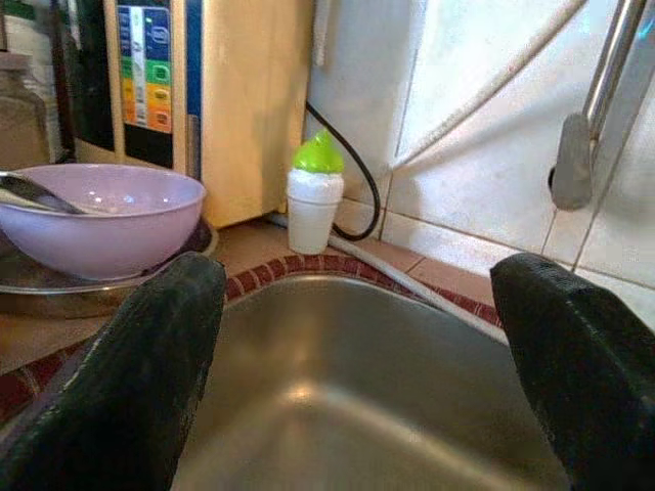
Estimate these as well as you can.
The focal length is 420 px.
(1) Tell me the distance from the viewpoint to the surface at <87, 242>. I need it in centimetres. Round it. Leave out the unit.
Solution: 25
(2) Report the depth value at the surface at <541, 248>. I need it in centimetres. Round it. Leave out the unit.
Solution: 38
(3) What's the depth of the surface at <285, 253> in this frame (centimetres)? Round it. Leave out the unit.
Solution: 40
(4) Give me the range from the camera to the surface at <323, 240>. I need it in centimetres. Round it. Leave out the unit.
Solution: 40
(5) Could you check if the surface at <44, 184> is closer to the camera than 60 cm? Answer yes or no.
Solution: Yes
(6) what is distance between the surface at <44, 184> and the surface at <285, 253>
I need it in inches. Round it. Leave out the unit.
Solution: 8
